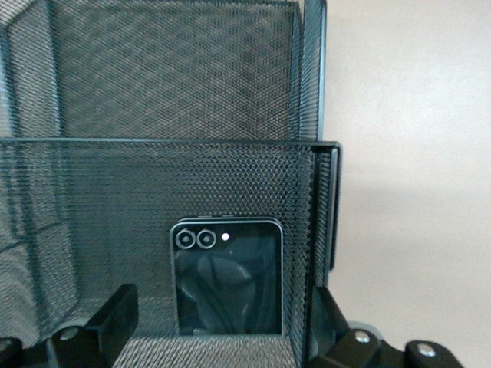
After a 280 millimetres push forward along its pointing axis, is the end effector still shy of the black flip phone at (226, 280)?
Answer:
No
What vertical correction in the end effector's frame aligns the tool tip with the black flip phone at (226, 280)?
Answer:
Down 47 millimetres
